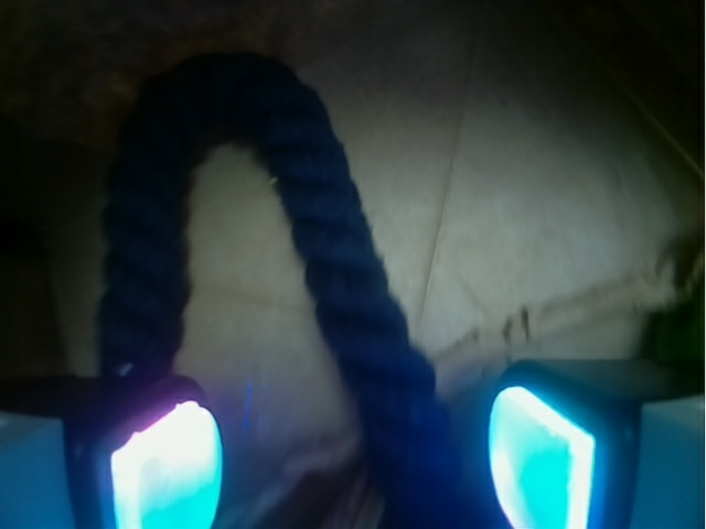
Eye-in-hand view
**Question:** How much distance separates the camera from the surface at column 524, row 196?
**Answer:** 9.9 cm.

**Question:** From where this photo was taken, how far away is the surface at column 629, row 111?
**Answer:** Around 9.3 cm.

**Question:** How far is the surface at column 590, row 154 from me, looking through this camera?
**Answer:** 9.5 cm, roughly.

